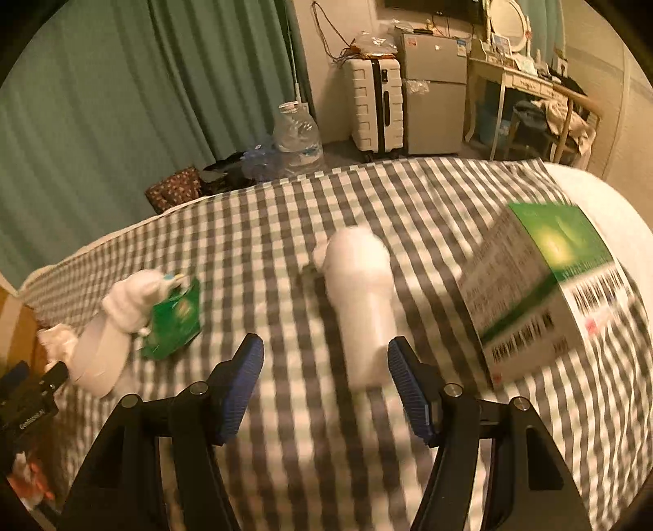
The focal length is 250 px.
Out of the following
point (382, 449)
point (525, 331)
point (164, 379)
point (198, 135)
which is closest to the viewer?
point (525, 331)

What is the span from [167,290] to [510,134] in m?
1.813

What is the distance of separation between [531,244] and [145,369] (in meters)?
0.265

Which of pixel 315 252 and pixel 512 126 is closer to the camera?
pixel 315 252

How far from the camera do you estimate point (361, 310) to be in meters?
0.132

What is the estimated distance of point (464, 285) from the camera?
0.471 feet

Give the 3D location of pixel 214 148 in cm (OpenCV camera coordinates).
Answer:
(-84.3, -93.0, 158.5)

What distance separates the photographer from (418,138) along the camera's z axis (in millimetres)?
1263

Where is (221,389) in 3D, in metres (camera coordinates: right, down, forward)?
(-0.036, 0.039, 0.073)

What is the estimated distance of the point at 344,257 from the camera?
0.144 meters

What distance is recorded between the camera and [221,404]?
67 mm

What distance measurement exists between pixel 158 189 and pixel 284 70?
1082 millimetres

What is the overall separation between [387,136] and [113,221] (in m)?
1.454

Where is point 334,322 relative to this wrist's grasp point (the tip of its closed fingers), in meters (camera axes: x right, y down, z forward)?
(0.004, -0.004, 0.033)

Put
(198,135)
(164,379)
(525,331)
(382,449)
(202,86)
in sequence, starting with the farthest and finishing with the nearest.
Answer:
(198,135)
(202,86)
(164,379)
(382,449)
(525,331)

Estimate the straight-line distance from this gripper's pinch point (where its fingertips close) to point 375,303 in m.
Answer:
0.032

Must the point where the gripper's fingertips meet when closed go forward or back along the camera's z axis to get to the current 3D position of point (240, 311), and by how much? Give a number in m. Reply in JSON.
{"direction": "forward", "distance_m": 0.047}

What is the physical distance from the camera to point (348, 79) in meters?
1.093

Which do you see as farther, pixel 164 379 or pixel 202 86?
pixel 202 86

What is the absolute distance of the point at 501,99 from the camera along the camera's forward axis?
0.938m

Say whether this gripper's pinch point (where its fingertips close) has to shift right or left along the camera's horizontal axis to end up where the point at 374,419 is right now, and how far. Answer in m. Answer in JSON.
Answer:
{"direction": "right", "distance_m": 0.025}

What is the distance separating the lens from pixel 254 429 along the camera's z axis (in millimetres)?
127

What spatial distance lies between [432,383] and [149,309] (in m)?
0.195

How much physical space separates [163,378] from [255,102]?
5.904ft

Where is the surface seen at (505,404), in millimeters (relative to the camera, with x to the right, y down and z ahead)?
(64, 48, 64)

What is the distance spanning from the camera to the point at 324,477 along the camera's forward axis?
0.347 ft

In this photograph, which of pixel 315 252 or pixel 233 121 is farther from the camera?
pixel 233 121
